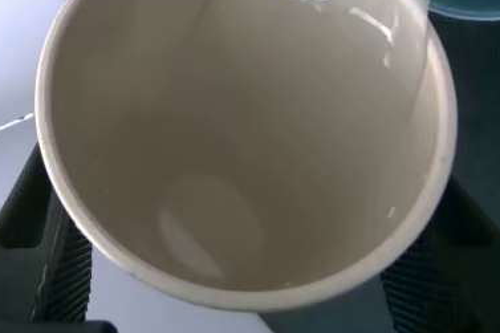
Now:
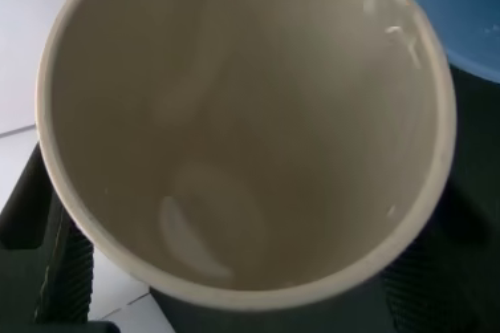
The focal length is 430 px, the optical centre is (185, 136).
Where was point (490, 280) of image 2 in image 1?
on the gripper
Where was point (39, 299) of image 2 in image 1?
on the gripper
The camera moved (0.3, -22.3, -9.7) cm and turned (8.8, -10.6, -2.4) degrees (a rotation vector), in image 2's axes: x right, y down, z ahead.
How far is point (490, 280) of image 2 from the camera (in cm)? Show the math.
In image 1: it moves with the camera, so can't triangulate
Depth by eye ≈ 7.1 cm
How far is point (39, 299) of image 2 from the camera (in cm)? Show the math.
In image 1: it moves with the camera, so can't triangulate
Depth by eye ≈ 6.9 cm
